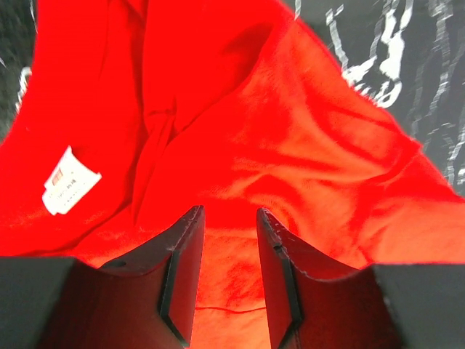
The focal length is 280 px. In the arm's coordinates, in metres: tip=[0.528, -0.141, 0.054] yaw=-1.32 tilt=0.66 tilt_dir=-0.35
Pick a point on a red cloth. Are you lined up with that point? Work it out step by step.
Red cloth: pixel (215, 105)
Where the gripper would land if lowered vertically: (210, 192)
Gap right in the image ≈ 0.002 m
Gap up in the image ≈ 0.053 m
Image right, in the arm's axes = (cos(yaw), sin(yaw)) = (cos(-1.32), sin(-1.32)) = (0.248, -0.969)
Image up, in the arm's axes = (-sin(yaw), cos(yaw)) = (0.969, 0.248)
Move = gap right * image right + gap up * image up = 0.002 * (0.248, -0.969) + 0.053 * (0.969, 0.248) = (0.052, 0.011) m
Target = tip + move = (0.528, -0.141) + (0.052, 0.011) = (0.580, -0.130) m
Distance to move = sqrt(0.052^2 + 0.011^2) = 0.053 m
Lined up (within 0.02 m)? 0.053 >= 0.02, so no
